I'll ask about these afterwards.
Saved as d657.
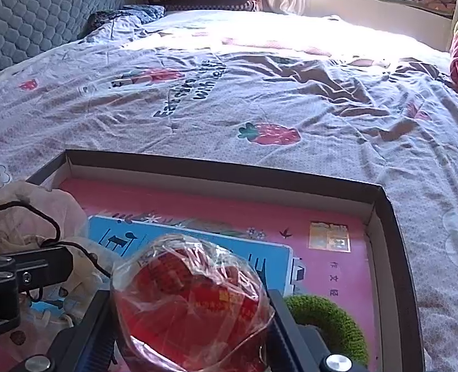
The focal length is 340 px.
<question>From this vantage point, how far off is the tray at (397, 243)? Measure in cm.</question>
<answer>21.2</answer>
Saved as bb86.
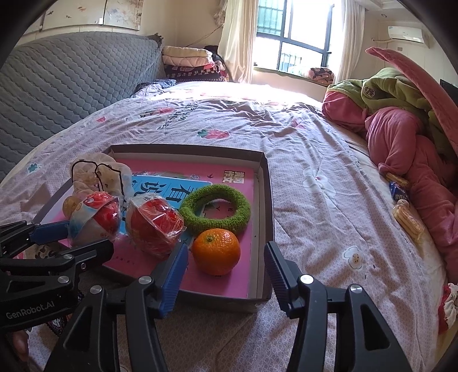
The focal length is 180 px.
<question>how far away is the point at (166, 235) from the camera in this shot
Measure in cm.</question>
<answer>12.1</answer>
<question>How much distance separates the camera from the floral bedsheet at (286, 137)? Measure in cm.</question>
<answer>40.7</answer>
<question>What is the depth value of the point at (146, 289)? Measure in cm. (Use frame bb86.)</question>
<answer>6.7</answer>
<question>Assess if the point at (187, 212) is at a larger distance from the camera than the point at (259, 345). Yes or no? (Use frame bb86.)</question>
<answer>Yes.</answer>
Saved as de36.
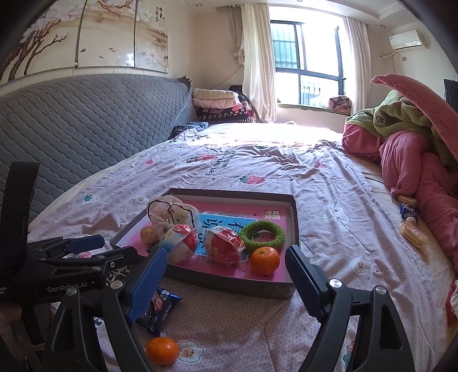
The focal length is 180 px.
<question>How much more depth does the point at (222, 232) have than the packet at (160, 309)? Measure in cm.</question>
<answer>6.7</answer>
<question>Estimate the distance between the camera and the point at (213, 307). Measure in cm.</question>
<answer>18.9</answer>
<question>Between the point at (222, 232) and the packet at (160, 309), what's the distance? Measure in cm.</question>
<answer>13.0</answer>
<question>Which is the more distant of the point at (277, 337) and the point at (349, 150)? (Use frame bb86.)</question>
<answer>point at (349, 150)</answer>
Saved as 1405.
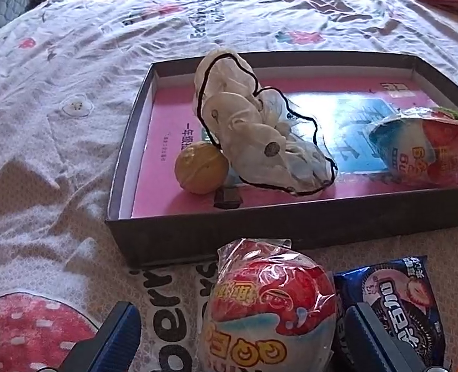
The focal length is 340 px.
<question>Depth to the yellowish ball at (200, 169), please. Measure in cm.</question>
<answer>20.8</answer>
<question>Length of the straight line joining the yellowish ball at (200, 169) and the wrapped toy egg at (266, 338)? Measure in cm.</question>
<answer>12.4</answer>
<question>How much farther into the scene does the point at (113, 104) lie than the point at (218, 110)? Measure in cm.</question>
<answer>13.6</answer>
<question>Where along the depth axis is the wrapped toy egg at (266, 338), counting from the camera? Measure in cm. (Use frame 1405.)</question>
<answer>10.4</answer>
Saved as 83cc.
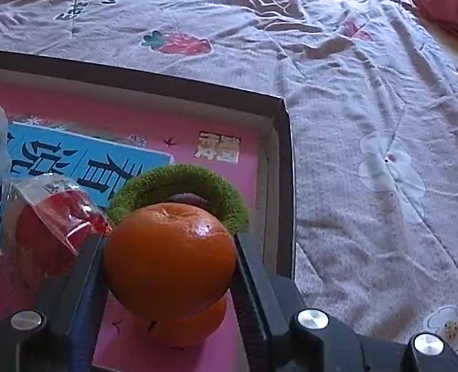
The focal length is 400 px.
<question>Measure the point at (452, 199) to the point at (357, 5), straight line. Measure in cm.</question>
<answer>46.1</answer>
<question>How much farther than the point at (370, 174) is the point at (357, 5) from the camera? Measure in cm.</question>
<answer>32.8</answer>
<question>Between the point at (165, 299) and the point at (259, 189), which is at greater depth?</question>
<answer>point at (259, 189)</answer>
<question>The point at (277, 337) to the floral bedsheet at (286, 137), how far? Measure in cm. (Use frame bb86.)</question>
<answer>41.9</answer>
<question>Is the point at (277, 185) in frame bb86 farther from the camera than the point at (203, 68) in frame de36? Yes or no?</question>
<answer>No.</answer>
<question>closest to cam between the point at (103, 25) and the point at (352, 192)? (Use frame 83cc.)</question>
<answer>point at (352, 192)</answer>
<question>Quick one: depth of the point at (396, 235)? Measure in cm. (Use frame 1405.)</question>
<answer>19.1</answer>
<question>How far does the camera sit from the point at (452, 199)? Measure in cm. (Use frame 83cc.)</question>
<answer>30.2</answer>
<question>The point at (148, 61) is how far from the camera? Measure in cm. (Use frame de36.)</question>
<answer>115.7</answer>
